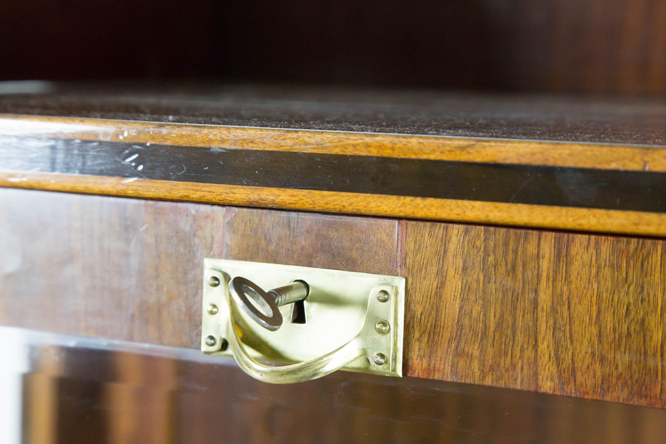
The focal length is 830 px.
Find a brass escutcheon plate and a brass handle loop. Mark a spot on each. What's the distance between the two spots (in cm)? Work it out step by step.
Brass escutcheon plate: at (323, 314), depth ≈ 37.0 cm
Brass handle loop: at (292, 369), depth ≈ 34.5 cm
Difference in the image plane ≈ 2.4 cm
Depth difference = 37.0 − 34.5 = 2.5 cm
Straight-line distance = √(difference in the image plane² + depth difference²) = √(2.4² + 2.5²) = 3.5 cm
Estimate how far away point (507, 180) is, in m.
0.330
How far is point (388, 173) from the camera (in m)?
0.340
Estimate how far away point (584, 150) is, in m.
0.322
